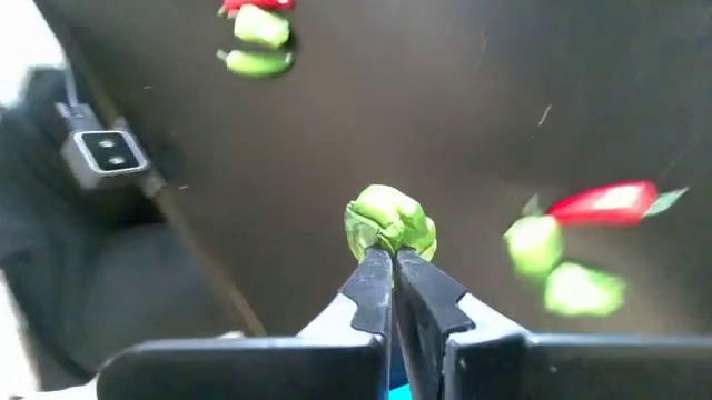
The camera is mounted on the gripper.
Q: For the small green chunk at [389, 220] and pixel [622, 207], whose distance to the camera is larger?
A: pixel [622, 207]
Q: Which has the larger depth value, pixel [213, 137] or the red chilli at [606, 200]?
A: pixel [213, 137]
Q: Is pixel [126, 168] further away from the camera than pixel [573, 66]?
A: yes
